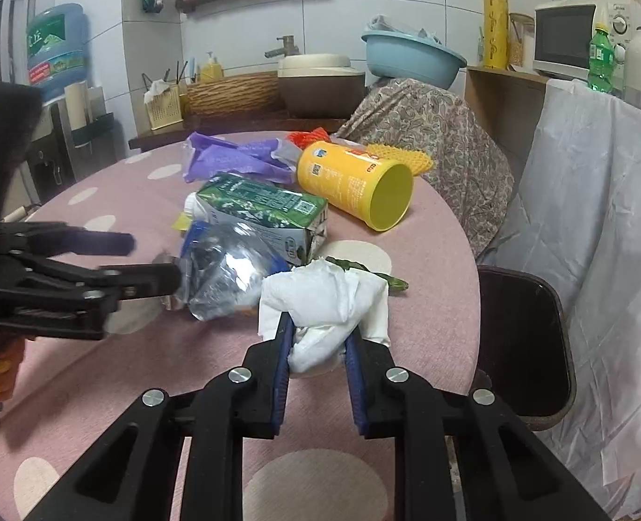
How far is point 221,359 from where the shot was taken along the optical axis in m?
0.17

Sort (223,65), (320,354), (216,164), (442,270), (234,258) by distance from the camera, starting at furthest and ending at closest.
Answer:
(223,65)
(216,164)
(442,270)
(234,258)
(320,354)

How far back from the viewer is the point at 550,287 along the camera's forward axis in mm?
401

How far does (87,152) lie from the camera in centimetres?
74.0

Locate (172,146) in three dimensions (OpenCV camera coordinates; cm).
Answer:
(-36.5, -27.8, 59.9)

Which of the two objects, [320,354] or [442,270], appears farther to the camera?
[442,270]

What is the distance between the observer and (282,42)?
94.8 centimetres

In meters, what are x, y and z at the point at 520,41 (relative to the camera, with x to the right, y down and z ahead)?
(0.706, -0.748, 0.588)

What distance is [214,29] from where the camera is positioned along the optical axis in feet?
2.99

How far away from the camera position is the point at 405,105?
0.67 m

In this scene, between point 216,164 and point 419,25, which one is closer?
point 216,164

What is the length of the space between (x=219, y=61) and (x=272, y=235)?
1.25m

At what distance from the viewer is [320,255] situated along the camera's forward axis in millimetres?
251

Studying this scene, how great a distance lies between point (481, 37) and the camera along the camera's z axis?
0.75m

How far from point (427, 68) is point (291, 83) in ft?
1.30

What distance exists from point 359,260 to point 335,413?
0.14 metres

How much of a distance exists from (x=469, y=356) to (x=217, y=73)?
4.385 feet

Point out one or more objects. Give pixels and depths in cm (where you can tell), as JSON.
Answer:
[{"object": "blue basin", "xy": [409, 55], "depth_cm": 63.5}, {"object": "crumpled white tissue", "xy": [330, 301], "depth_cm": 10.5}, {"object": "white cloth-draped stand", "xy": [610, 226]}, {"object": "dark bin", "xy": [522, 343], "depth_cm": 46.5}, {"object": "patterned covered chair", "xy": [433, 133], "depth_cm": 69.1}]
